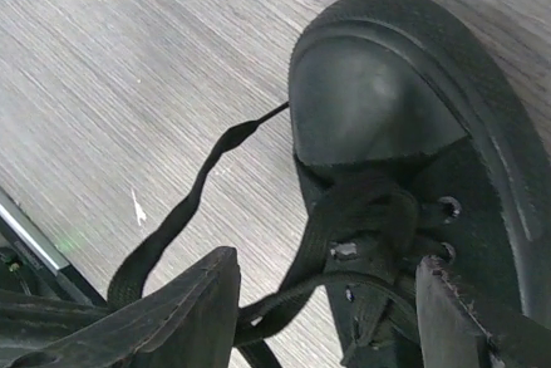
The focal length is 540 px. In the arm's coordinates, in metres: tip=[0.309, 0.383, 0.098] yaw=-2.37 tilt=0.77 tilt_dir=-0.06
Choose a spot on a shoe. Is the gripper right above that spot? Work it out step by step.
Shoe: pixel (424, 170)
Spot straight below the gripper: (355, 237)
Offset right in the picture ≈ 0.012 m
Offset up in the picture ≈ 0.018 m
Picture right, in the arm's axes = (cos(yaw), sin(yaw)) = (cos(-2.37), sin(-2.37)) = (-0.717, -0.697)
Picture up, in the arm's axes = (-sin(yaw), cos(yaw)) = (0.697, -0.717)
Move = offset right · picture right + offset up · picture up = 0.012 · (-0.717, -0.697) + 0.018 · (0.697, -0.717) = (0.004, -0.021) m
Target = tip + move = (0.309, 0.383) + (0.004, -0.021) = (0.313, 0.362) m
Length of the move = √(0.004² + (-0.021)²) = 0.021 m
Lined up (within 0.02 m)? 0.021 ≥ 0.02, so no
